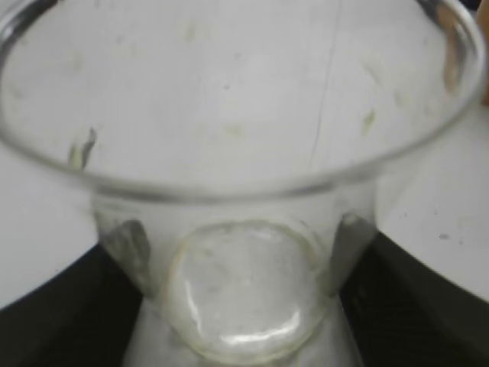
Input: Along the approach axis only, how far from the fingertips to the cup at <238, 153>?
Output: About 73 millimetres.
